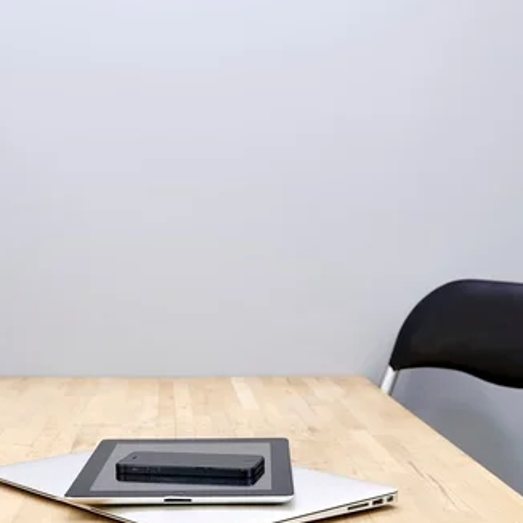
The camera is separated from the tablet by 112 centimeters.
The distance from the camera to the spot at pixel 445,318 exceeds that to the silver laptop at 207,517 by 58 centimeters.
Weighing the black electronic device at 190,467 against the spot at pixel 119,18 for camera distance, the nearer is the black electronic device at 190,467.
Judging by eye, the spot at pixel 169,472 is 115 centimeters from the camera.
Looking through the camera, the spot at pixel 429,350 is about 166 centimeters away.
